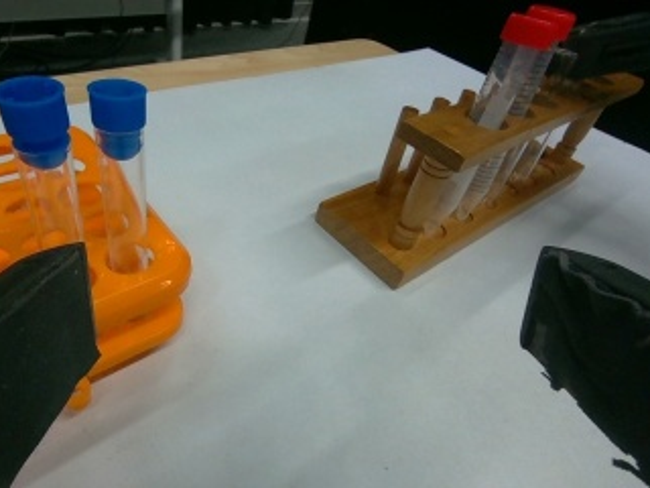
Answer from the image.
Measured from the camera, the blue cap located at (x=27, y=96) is 11.1 centimetres away.
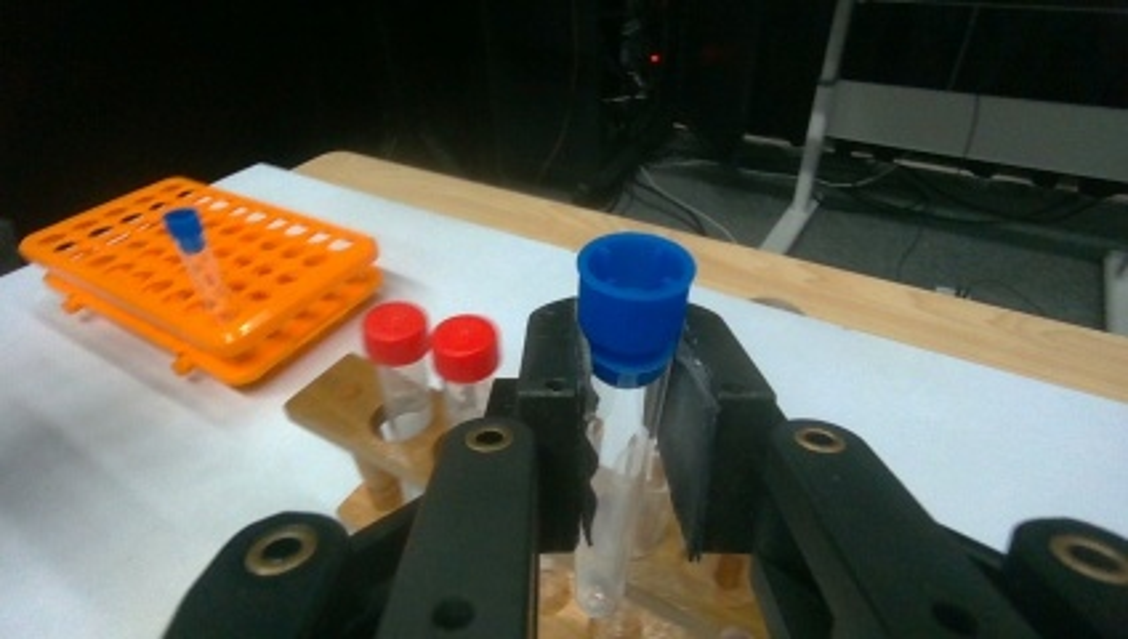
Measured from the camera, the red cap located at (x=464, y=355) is 16.7 centimetres away.
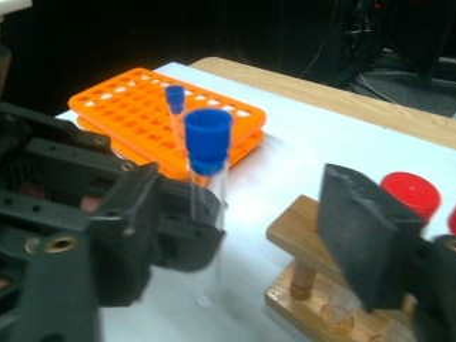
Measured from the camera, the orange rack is 37.4 centimetres away.
